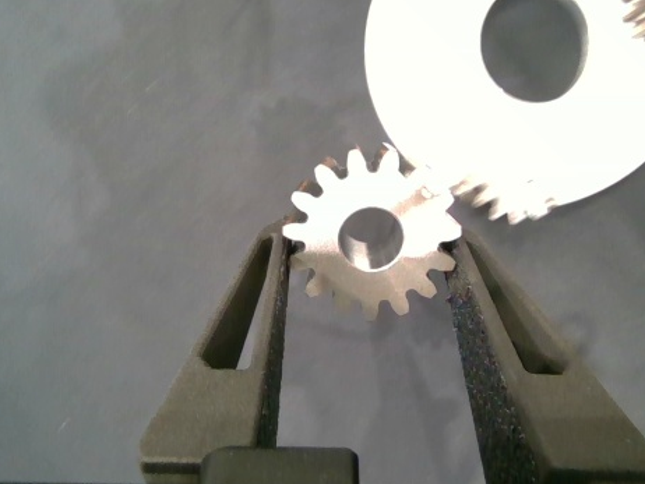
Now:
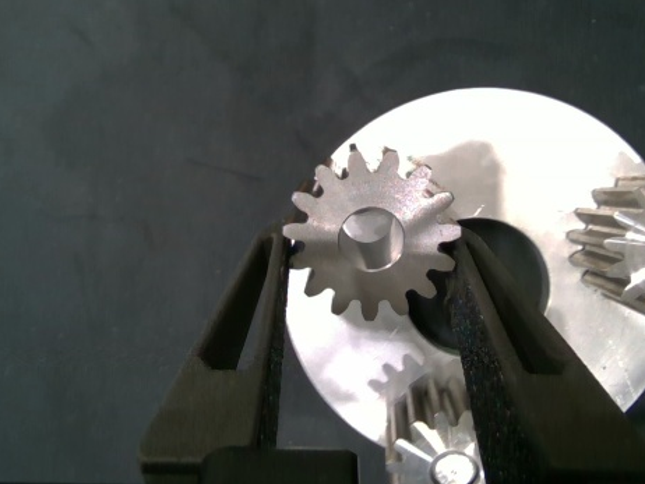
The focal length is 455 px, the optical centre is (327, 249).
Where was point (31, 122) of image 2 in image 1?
out of view
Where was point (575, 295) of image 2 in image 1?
[616, 53]
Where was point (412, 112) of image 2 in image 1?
out of view
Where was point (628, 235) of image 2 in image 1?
out of view
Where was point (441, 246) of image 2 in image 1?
on the gripper
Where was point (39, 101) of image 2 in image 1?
out of view
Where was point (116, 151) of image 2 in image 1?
out of view
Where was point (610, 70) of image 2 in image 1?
out of view
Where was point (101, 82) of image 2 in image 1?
out of view
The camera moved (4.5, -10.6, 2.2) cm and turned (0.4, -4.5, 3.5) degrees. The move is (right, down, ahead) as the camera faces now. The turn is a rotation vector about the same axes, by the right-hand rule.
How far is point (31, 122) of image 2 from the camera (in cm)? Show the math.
Match in image 1: out of view, so can't triangulate
Estimated depth ≈ 17.9 cm
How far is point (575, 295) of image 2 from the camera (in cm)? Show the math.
Match in image 1: (616, 53)
Lens distortion: small
Without the rotation = (616, 53) rotated by (-0.4, 4.5, -3.5) degrees = (654, 27)
Shift in y = 27 − 295 = -268 px
Pixels from centre = 27 − 249 = -222 px
Depth = (focal length × move down − pixels from centre × move ahead) ÷ shift = (455 × (-10.6) − (-222) × 2.2) ÷ (-268) = (-4823 − (-488.4)) ÷ (-268) = -4334.6 ÷ (-268) = 16.2 cm
